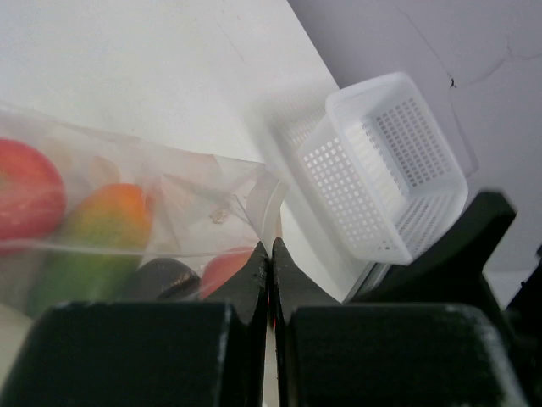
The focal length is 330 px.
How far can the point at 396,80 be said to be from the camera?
0.591m

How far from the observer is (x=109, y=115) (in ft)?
1.094

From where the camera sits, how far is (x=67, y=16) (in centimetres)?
33.8

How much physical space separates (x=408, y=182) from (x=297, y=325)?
70.7 cm

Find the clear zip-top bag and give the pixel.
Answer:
(212, 182)

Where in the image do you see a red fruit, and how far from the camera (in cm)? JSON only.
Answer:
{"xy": [24, 191], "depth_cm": 25.3}

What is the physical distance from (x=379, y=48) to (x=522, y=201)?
39.9cm

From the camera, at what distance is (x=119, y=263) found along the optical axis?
27.5 cm

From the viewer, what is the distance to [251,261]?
0.378 ft

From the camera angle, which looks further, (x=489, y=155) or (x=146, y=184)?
(x=489, y=155)

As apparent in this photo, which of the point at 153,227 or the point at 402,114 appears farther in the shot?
the point at 402,114

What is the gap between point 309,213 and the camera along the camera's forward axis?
479mm

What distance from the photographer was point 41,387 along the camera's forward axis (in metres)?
0.030

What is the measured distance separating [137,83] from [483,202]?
13.84 inches

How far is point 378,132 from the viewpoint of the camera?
67.8 centimetres

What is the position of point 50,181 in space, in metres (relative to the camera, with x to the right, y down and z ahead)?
(-0.183, -0.020, 0.268)

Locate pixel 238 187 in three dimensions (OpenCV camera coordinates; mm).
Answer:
(-43, -22, 398)

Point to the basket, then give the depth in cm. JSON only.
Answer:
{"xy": [389, 170], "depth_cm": 67.0}

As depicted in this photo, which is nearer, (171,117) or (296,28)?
(171,117)

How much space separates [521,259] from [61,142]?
0.807 m
